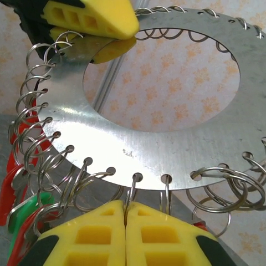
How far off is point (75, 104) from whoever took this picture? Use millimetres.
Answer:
113 mm.
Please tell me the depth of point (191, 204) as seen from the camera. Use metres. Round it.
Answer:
0.65 m.
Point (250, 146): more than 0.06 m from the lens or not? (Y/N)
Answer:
Y.
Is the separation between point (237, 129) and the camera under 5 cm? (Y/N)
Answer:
N.
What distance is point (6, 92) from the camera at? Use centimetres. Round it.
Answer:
69 cm.
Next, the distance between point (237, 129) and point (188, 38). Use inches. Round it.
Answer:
27 in.
